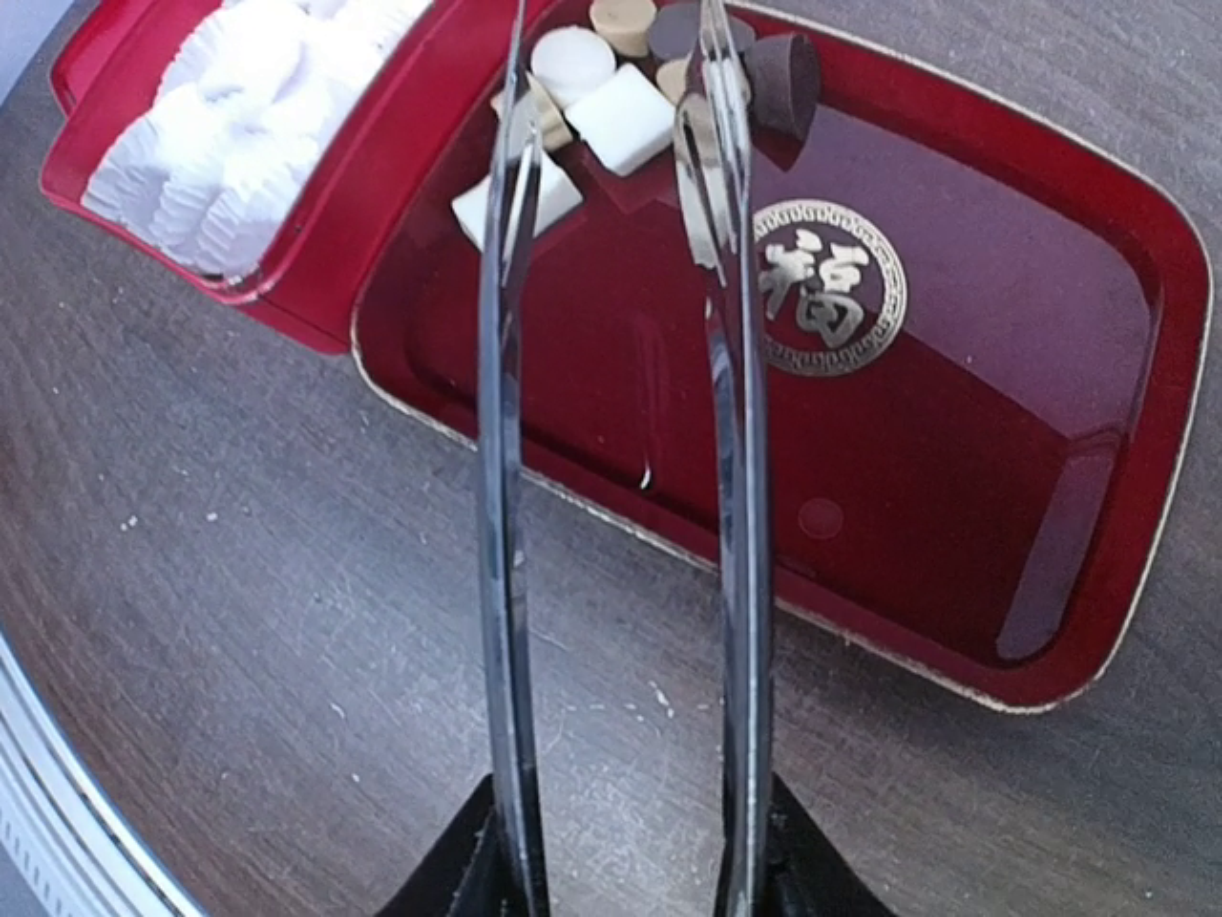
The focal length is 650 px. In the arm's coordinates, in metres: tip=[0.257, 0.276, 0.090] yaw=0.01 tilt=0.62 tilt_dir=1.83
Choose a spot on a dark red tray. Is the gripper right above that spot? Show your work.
Dark red tray: at (978, 478)
Going straight down, the gripper lands at: (681, 704)
Offset right in the picture ≈ 0.087 m
Offset up in the picture ≈ 0.058 m
Picture right, in the arm's axes = (cos(yaw), sin(yaw)) = (cos(0.01), sin(0.01)) = (1.000, 0.010)
Picture up, in the arm's axes = (-sin(yaw), cos(yaw)) = (-0.010, 1.000)
Move = offset right · picture right + offset up · picture up = 0.087 · (1.000, 0.010) + 0.058 · (-0.010, 1.000) = (0.086, 0.059) m
Goal = tip + move = (0.257, 0.276) + (0.086, 0.059) = (0.343, 0.335) m
Length of the move = √(0.086² + 0.059²) = 0.104 m
Lined up (within 0.02 m)? 0.104 ≥ 0.02, so no
